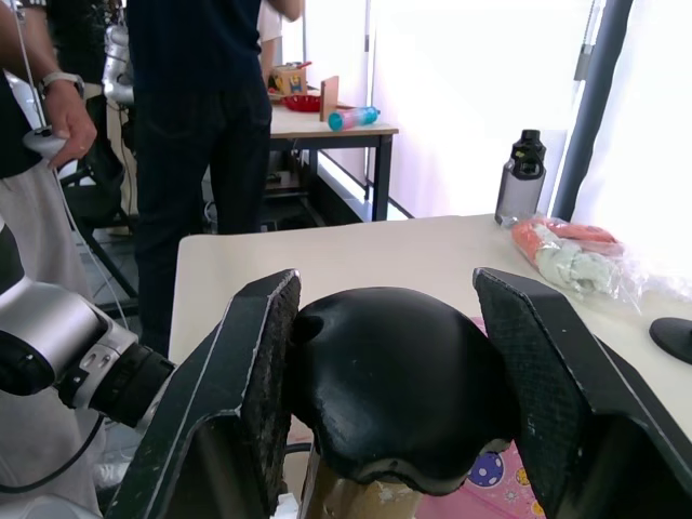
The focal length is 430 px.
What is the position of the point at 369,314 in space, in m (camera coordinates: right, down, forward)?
(0.005, 0.011, 0.082)

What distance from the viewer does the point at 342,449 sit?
2.54 inches

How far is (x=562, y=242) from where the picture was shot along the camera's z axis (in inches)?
27.96

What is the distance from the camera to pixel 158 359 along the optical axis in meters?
0.356

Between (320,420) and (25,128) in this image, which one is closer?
(320,420)

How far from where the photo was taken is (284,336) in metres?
0.083

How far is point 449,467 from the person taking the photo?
0.211 feet

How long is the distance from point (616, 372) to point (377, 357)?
36 millimetres

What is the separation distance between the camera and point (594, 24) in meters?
0.913

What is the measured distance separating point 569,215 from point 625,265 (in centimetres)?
41.8

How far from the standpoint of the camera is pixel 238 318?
73 millimetres

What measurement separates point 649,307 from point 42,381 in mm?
760

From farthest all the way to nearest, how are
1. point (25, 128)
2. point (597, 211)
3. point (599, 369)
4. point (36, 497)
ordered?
point (597, 211)
point (25, 128)
point (36, 497)
point (599, 369)

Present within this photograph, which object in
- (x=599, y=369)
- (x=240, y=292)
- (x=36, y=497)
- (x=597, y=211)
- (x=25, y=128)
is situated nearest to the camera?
(x=599, y=369)

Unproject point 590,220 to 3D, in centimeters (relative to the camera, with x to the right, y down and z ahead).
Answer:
(57.8, -8.3, 98.4)

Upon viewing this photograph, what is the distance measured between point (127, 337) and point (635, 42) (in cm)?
104.5

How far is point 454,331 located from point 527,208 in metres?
0.882

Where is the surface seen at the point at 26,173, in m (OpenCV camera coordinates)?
(-0.566, -0.146, 0.754)

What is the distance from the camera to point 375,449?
6.3 centimetres

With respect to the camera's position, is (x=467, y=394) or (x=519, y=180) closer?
(x=467, y=394)

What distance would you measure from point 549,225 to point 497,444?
2.604ft

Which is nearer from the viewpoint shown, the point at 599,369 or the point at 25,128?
the point at 599,369

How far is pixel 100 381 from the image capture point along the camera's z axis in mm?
326
